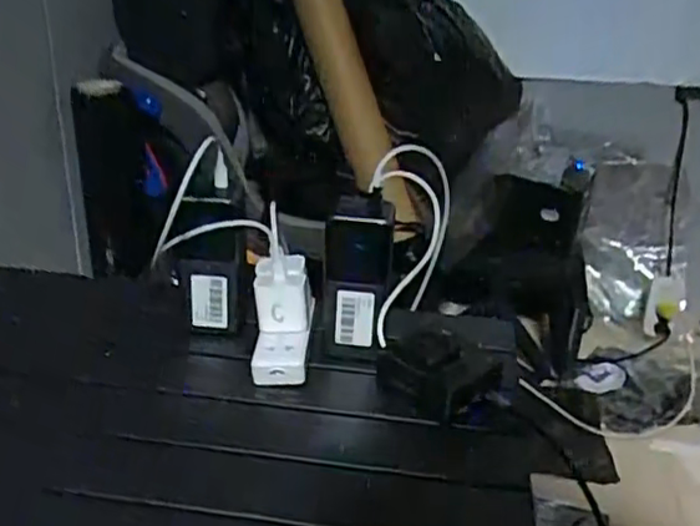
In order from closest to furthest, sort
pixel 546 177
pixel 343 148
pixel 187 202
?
pixel 187 202, pixel 546 177, pixel 343 148

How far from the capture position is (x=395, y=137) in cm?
126.9

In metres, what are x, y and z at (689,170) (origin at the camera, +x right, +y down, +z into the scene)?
(0.645, -0.176, 1.377)

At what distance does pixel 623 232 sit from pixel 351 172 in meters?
0.56

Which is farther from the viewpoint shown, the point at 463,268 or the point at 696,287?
the point at 696,287

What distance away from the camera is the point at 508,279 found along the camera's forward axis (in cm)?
138.7

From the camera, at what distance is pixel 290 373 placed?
1.886 ft

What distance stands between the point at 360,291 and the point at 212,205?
0.456 feet

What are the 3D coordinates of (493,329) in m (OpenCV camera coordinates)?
(0.289, 0.134, 1.456)

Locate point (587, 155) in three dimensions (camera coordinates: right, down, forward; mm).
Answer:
(443, -201, 1353)

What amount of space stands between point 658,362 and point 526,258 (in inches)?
12.09

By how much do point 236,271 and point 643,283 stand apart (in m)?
1.13

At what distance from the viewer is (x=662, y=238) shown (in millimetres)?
1504

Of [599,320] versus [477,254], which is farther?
[599,320]

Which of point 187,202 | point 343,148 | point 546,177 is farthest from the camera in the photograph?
point 343,148

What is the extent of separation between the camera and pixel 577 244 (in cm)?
139.9

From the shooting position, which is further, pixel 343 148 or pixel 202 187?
pixel 343 148

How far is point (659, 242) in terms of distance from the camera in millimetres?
1505

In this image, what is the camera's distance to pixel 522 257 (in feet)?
4.43

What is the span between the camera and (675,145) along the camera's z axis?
1.39 meters

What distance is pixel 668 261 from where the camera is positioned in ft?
4.83

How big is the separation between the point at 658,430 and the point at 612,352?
0.658ft

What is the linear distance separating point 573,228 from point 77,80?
90.1 cm
